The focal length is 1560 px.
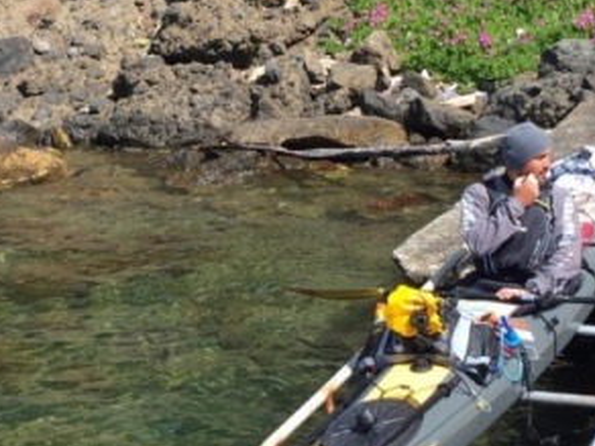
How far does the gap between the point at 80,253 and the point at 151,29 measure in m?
6.21

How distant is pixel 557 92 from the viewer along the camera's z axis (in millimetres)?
13903

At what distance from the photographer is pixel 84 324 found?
1053cm

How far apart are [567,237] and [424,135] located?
6.46 metres

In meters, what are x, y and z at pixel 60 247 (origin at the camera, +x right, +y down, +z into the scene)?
(-1.89, 0.19, 12.47)

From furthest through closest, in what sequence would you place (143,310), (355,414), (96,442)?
(143,310)
(96,442)
(355,414)

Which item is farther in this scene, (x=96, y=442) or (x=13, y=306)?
(x=13, y=306)

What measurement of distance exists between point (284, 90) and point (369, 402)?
883 centimetres

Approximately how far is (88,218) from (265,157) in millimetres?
2114

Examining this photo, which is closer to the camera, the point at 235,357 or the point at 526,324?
the point at 526,324

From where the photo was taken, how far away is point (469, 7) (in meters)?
16.8

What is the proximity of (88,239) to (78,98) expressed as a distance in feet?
15.1

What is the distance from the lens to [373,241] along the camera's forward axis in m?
12.2

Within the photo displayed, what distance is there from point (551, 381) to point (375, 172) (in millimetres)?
5141

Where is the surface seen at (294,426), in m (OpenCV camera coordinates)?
(-0.01, 0.95, 7.25)

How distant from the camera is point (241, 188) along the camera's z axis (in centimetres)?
1403

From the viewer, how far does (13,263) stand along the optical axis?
12031 millimetres

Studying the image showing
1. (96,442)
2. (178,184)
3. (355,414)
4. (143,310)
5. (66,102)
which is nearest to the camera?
(355,414)

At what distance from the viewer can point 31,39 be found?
1804cm

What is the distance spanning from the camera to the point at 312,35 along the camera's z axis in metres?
17.1

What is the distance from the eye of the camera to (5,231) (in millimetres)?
12994

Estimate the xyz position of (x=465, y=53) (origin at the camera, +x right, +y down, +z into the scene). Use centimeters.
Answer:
(171, -172, 1590)

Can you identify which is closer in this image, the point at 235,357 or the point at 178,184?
the point at 235,357
